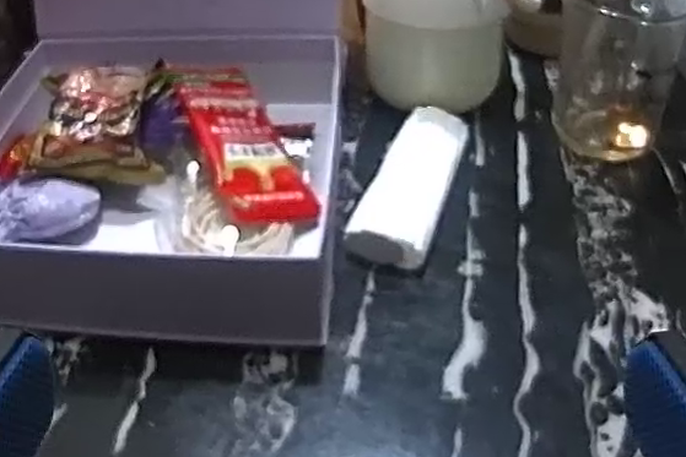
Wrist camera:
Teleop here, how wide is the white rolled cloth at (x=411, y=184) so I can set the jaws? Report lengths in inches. Approximately 1.7 inches.
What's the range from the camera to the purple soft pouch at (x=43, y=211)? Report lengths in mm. It's about 398 millimetres away.
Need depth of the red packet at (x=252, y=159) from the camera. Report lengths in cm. Looks like 42.6 centimetres.
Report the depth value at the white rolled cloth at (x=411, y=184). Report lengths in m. Its depth is about 0.431 metres.
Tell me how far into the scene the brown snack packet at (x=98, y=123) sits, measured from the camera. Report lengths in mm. The depth is 420 millimetres.
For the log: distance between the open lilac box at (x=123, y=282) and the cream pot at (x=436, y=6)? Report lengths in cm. The distance is about 25.4 centimetres.
